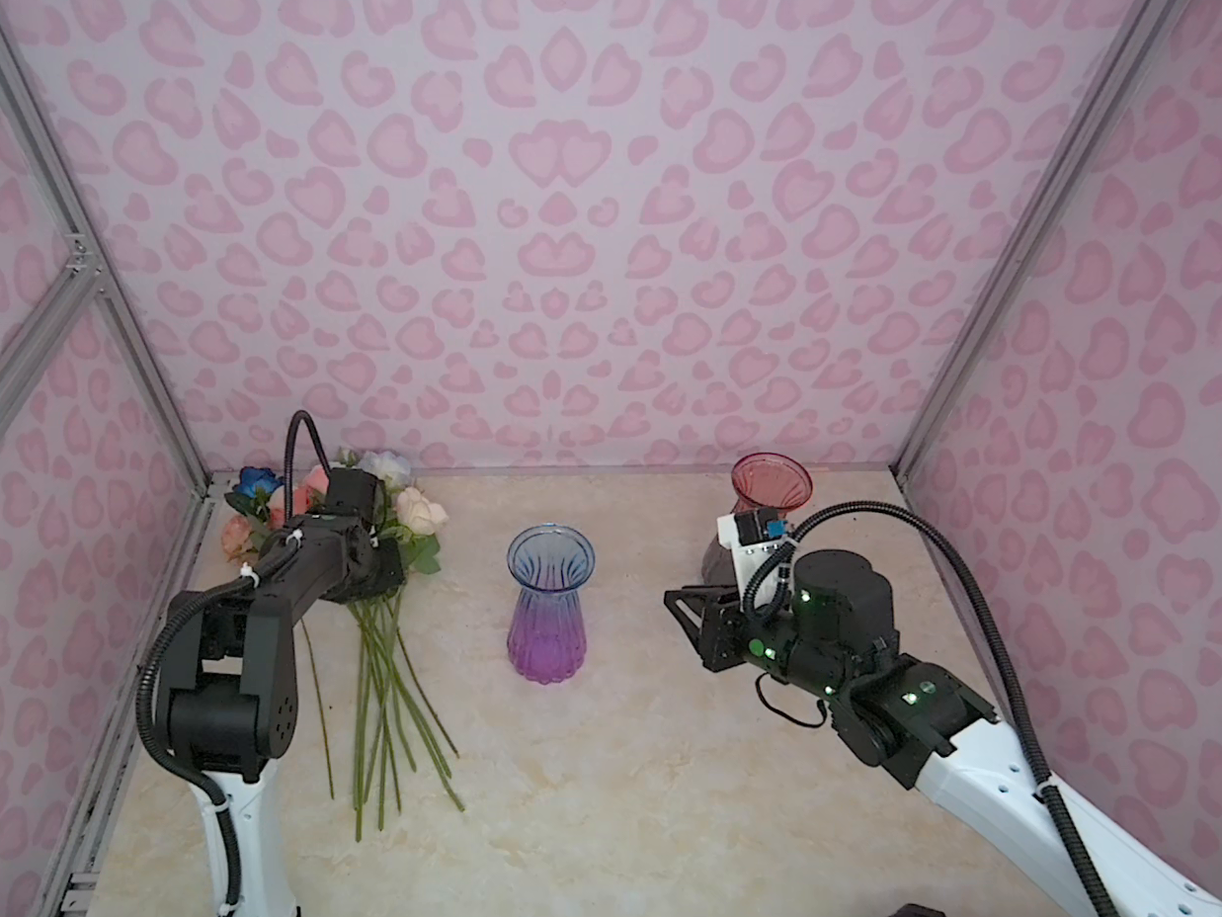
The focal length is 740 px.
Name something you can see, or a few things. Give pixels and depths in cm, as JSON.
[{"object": "purple blue glass vase", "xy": [550, 564], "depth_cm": 89.5}, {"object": "white blue rose", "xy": [401, 463], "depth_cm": 114.4}, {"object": "dark blue rose", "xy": [254, 482], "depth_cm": 108.9}, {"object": "right aluminium frame post", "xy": [1044, 237], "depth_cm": 92.4}]
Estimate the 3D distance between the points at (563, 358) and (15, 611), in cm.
77.8
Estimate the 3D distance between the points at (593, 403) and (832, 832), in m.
0.680
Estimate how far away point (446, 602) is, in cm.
107.3
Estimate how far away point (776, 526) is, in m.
0.643
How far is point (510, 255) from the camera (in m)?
0.982
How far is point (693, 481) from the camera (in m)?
1.226
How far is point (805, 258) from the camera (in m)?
0.987
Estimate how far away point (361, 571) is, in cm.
86.9
